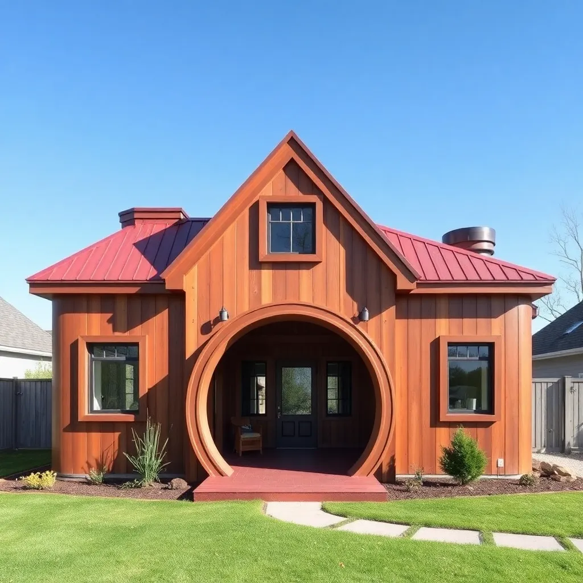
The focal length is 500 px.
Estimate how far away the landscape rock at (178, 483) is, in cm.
819.5
